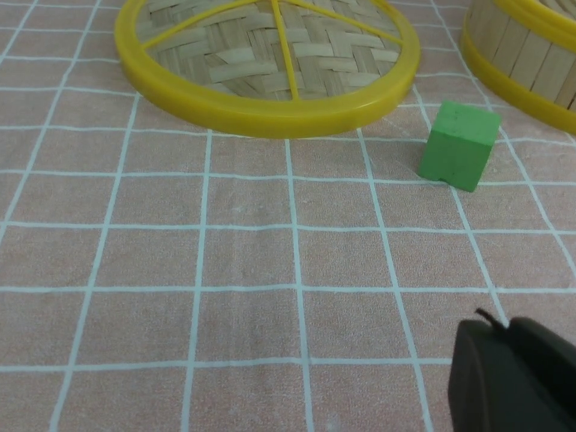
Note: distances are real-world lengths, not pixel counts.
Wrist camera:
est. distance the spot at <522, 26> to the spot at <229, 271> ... 26.0 cm.
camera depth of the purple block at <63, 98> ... No purple block in view.
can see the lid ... Yes.
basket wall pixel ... <566, 77>
